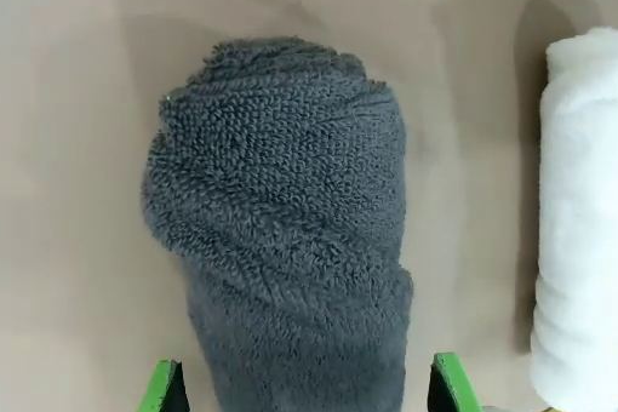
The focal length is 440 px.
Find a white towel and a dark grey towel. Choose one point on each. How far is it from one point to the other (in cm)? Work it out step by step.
White towel: at (605, 216), depth ~ 16.6 cm
Dark grey towel: at (285, 276), depth ~ 10.6 cm
Difference across the image ~ 14.3 cm
Depth difference = 16.6 - 10.6 = 6.0 cm
Straight-line distance = sqrt(difference across the image**2 + depth difference**2) = sqrt(14.3**2 + 6.0**2) = 15.5 cm
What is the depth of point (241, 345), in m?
0.12
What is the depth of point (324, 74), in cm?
10.2
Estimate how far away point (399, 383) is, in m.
0.14
